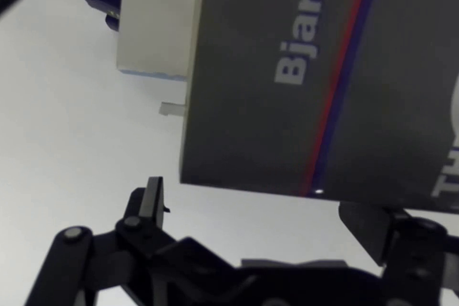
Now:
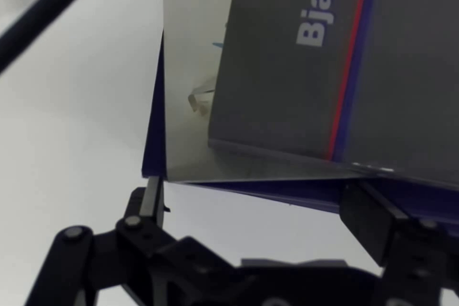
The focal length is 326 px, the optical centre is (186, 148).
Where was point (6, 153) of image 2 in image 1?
out of view
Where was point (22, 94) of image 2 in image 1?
out of view
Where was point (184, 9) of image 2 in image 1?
out of view
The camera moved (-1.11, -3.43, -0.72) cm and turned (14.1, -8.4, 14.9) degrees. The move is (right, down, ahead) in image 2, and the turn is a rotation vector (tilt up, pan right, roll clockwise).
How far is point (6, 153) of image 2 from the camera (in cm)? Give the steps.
In image 1: out of view, so can't triangulate
Estimated depth: about 24.3 cm
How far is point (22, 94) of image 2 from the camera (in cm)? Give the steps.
In image 1: out of view, so can't triangulate
Estimated depth: about 24.4 cm
